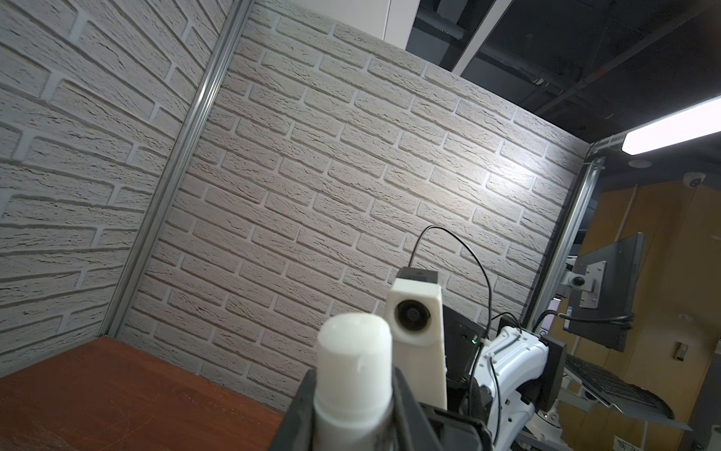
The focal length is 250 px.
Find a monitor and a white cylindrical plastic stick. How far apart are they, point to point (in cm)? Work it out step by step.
Monitor: at (609, 303), depth ≈ 56.4 cm
White cylindrical plastic stick: at (354, 387), depth ≈ 6.9 cm
Difference across the image ≈ 57.9 cm
Depth difference = 56.4 − 6.9 = 49.5 cm
Straight-line distance = √(difference across the image² + depth difference²) = √(57.9² + 49.5²) = 76.2 cm
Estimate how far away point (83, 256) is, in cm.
53.4
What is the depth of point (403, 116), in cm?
67.8
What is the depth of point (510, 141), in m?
0.692
